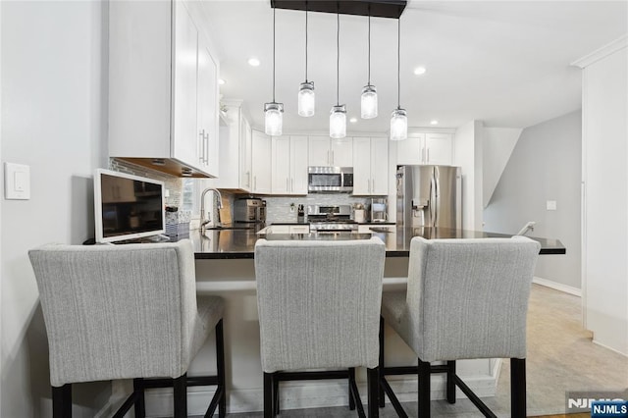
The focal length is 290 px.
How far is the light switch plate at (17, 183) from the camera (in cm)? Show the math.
Edges: (17, 163), (17, 200)
Real span ≈ 12.2 cm
Apparent span = 200 - 163 = 37 px
Depth = focal length · real span / apparent span = 290 · 12.2 / 37 = 95.6 cm
